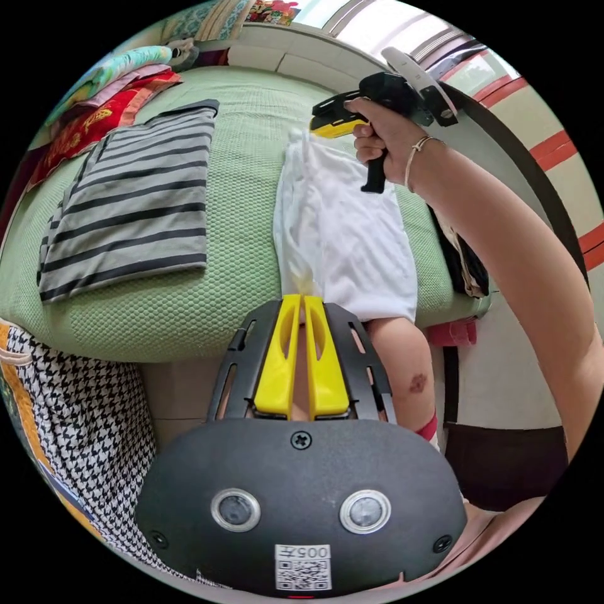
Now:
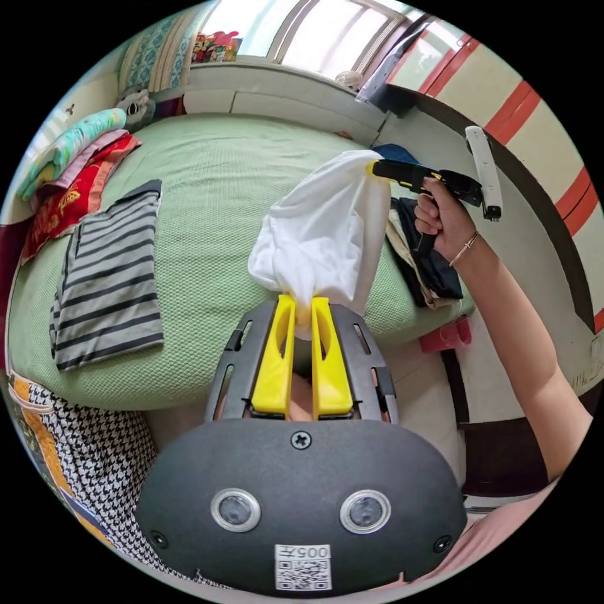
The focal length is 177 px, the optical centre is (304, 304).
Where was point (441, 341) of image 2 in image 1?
[450, 337]
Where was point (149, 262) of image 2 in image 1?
[202, 168]
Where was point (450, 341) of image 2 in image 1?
[457, 338]
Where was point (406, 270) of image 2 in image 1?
[450, 253]
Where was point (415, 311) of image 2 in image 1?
[453, 294]
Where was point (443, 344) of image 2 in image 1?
[451, 340]
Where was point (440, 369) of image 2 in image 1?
[440, 364]
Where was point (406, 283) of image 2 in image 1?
[447, 265]
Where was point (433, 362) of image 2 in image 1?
[435, 357]
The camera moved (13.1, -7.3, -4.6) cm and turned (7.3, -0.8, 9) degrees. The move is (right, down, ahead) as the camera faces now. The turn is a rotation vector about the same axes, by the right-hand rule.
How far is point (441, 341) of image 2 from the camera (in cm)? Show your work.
Match in image 1: (450, 337)
Lens distortion: too large to triangulate
Depth ≈ 101.7 cm
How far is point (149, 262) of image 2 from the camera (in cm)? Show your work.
Match in image 1: (202, 168)
Lens distortion: too large to triangulate
Depth ≈ 27.2 cm
